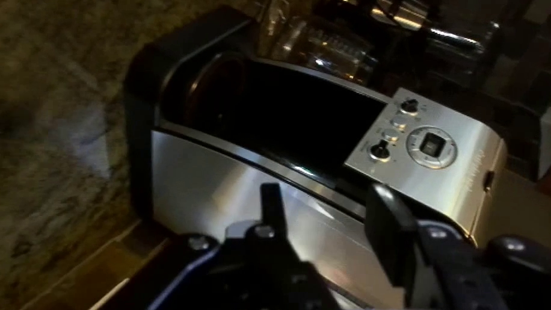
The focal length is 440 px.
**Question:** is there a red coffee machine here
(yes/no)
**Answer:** No.

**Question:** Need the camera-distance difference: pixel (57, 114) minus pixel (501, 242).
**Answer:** About 253 millimetres.

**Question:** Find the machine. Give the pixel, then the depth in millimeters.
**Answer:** (216, 186), 431 millimetres

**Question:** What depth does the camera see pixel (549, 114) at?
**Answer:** About 1153 millimetres.

